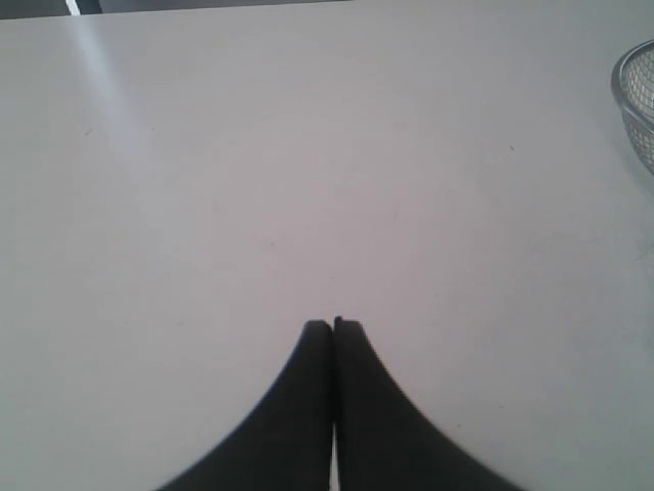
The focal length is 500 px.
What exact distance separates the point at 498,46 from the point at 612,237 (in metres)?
0.302

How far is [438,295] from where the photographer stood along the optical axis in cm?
28.7

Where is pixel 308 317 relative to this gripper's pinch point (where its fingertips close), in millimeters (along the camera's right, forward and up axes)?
(-11, 160, -21)

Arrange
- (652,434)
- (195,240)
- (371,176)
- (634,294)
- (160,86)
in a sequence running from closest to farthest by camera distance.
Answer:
(652,434), (634,294), (195,240), (371,176), (160,86)

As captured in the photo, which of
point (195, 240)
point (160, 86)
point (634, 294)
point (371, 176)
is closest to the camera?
point (634, 294)

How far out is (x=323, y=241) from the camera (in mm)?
326

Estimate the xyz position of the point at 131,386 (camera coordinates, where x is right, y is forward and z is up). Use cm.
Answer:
(-9.7, 25.3, -8.1)

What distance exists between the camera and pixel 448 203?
0.350 metres

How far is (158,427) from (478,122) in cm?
33.7

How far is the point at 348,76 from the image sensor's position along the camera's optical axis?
51.3cm

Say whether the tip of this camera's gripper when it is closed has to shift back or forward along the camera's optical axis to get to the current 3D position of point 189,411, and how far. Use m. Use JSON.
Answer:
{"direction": "forward", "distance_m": 0.121}

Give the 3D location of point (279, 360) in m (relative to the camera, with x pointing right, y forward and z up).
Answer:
(-0.024, 0.259, -0.071)

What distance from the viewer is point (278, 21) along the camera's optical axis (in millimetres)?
642

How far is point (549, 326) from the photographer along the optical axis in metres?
0.268

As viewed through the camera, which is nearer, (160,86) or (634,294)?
(634,294)

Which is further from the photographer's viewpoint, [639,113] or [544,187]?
[544,187]

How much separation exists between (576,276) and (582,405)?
8.4 centimetres

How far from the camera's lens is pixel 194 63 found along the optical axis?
1.827 ft

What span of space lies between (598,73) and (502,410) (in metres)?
0.383

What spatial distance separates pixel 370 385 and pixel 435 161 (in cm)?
32.2

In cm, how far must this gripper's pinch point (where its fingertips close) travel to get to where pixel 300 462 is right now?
5.5

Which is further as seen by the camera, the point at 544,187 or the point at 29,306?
the point at 544,187

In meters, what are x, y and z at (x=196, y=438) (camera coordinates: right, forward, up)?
(-0.059, 0.231, -0.098)

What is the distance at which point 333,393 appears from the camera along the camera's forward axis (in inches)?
3.56

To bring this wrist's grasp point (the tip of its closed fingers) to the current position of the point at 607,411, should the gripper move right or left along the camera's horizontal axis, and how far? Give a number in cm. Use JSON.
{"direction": "right", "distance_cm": 12.7}

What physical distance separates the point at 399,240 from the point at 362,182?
0.068 meters

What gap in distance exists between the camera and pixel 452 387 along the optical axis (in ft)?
0.800
